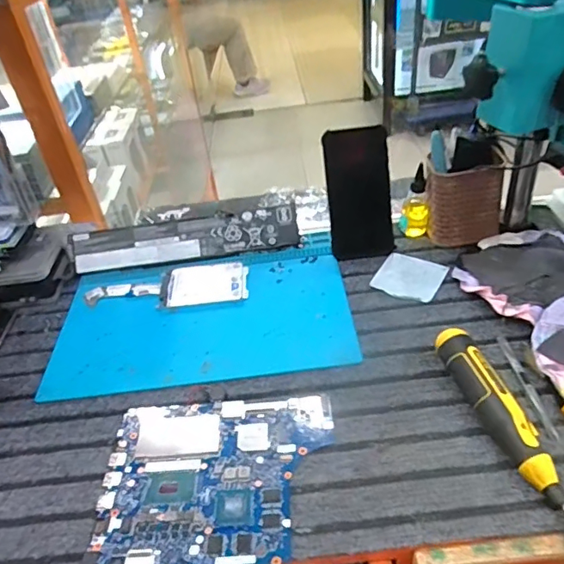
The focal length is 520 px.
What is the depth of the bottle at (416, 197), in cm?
69.0
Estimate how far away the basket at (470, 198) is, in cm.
66.8
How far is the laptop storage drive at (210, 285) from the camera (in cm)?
66.1
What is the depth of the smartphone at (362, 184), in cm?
66.3
